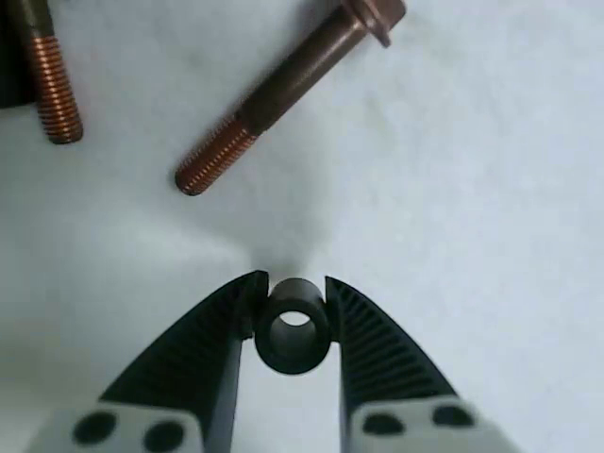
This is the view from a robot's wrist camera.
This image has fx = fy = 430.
* **the spot at pixel (377, 293) z-depth:** 15 centimeters
* **range to the spot at pixel (406, 145):** 13 centimeters
* **measured depth of the black sleeve located at (293, 327):** 13 centimeters
* **more distant of the spot at pixel (340, 310) / the spot at pixel (354, 208):** the spot at pixel (354, 208)
* **camera-to-spot at pixel (231, 154) distance:** 12 centimeters
